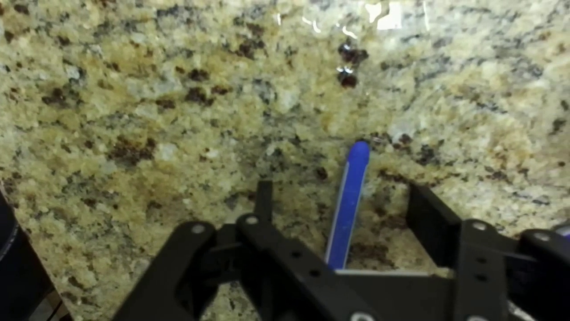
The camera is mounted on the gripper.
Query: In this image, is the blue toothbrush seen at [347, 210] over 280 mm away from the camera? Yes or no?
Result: No.
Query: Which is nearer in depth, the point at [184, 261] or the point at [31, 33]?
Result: The point at [184, 261].
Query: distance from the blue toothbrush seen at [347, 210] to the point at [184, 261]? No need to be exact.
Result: 91 mm.
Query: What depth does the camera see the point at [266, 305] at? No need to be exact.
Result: 103 mm.
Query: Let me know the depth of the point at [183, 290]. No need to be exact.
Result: 87 mm.
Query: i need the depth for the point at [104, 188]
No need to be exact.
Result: 176 mm.
